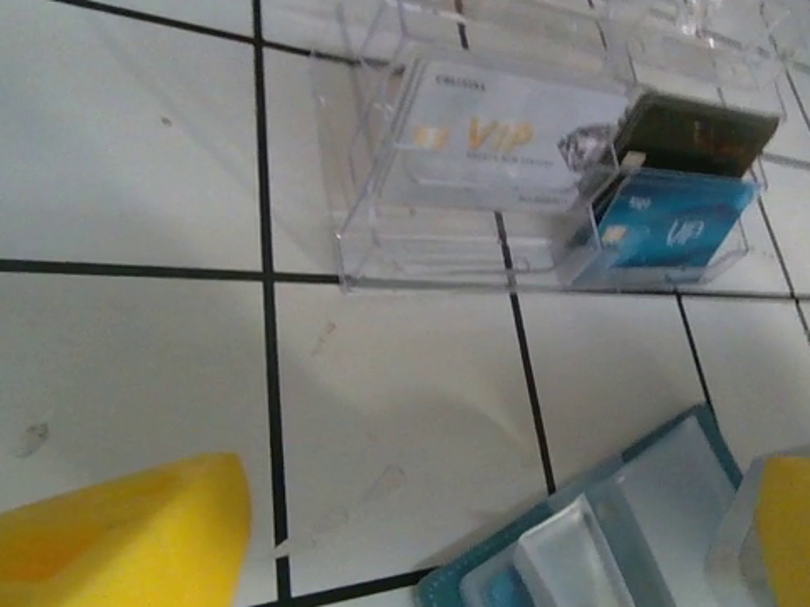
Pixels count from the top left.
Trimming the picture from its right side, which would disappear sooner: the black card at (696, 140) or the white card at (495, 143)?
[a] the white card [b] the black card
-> b
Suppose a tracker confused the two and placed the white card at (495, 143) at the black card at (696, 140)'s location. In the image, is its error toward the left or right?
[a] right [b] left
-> a
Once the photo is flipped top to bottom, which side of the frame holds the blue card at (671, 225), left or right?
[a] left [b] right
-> b
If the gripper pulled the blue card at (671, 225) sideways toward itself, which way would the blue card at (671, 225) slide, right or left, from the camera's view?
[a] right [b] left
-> b
